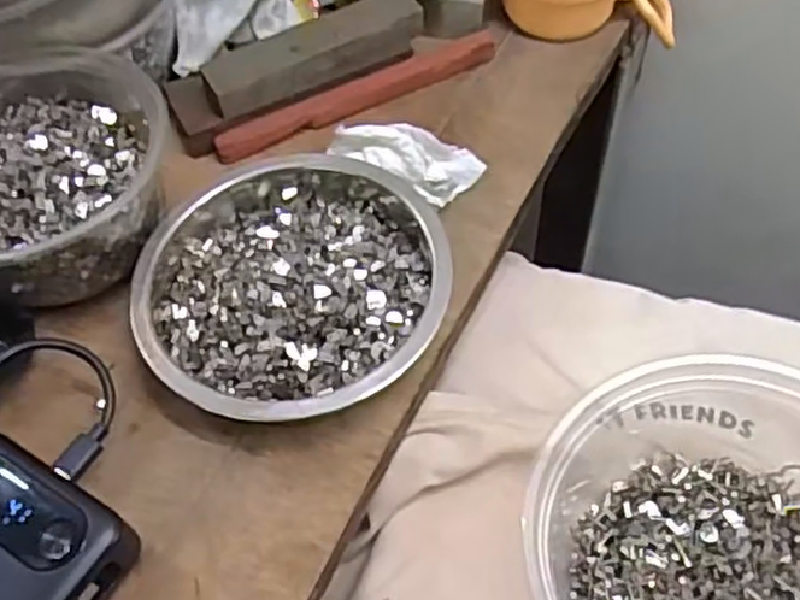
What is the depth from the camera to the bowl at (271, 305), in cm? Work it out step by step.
Opposite edges: (131, 287), (453, 287)
Real size across the line of sight: about 12.9 cm
Size in pixels = 453 - 131 = 322 px
Focal length: about 810 px
Depth = focal length * real size / size in pixels = 810 * 12.9 / 322 = 32.5 cm
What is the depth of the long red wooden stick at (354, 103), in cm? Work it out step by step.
Opposite edges: (215, 150), (496, 41)
Real size across the line of sight: about 14.8 cm
Size in pixels = sqrt((496 - 215)^2 + (150 - 41)^2) = 301 px
Depth = focal length * real size / size in pixels = 810 * 14.8 / 301 = 39.8 cm
